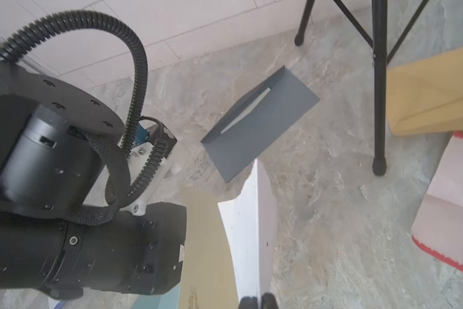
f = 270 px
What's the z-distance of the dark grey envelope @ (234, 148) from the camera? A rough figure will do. 52 cm.
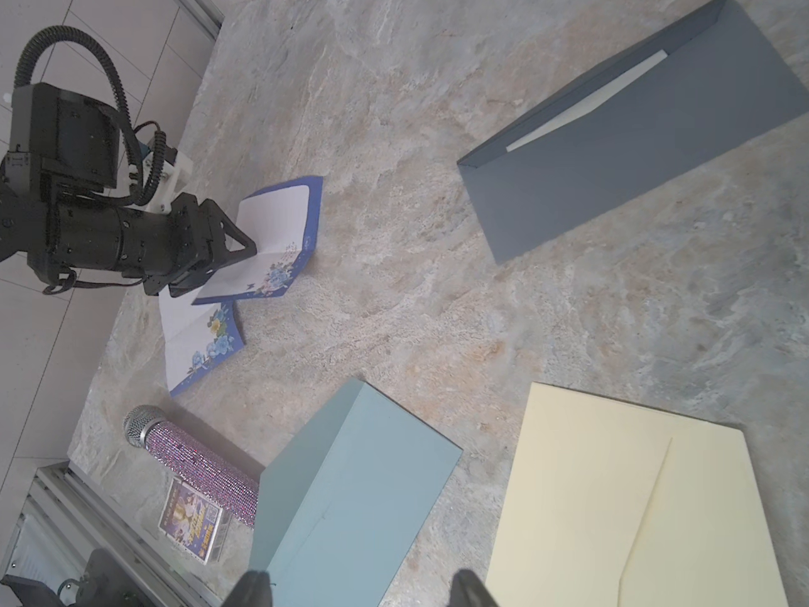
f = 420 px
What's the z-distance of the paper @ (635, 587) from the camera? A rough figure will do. 28 cm.
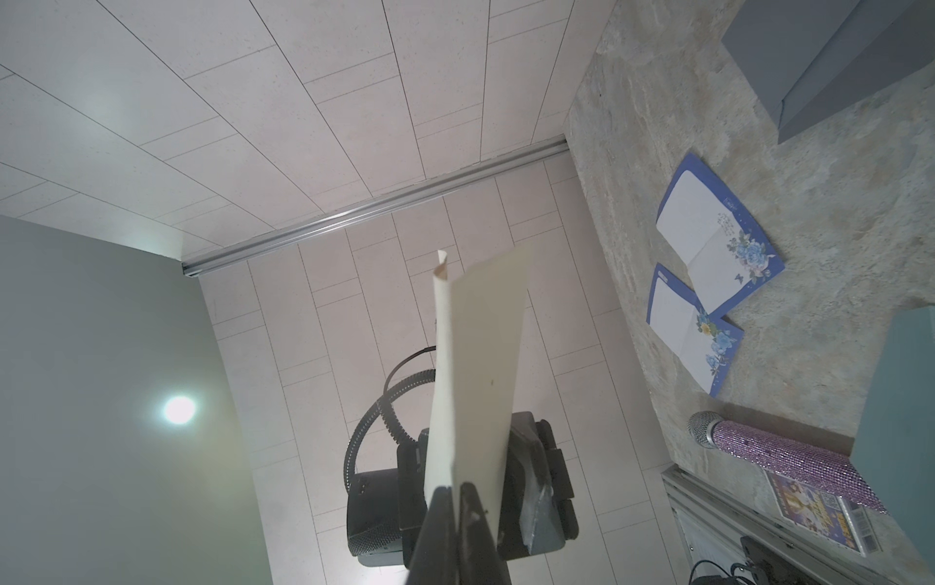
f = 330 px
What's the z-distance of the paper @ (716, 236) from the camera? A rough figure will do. 41 cm.
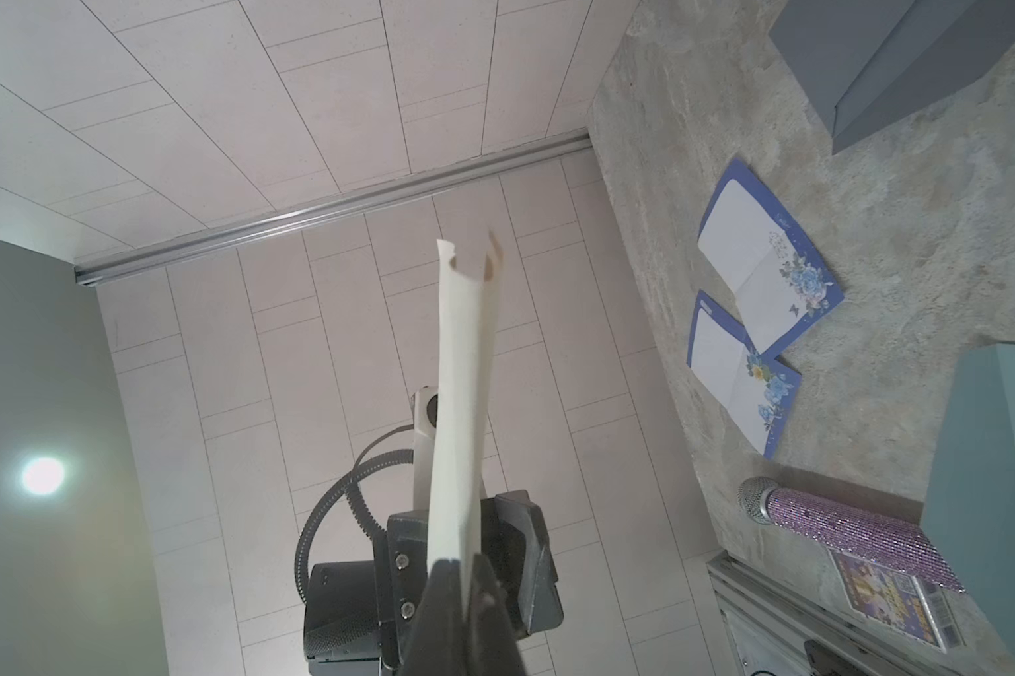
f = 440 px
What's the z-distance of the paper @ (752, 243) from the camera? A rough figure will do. 48 cm.
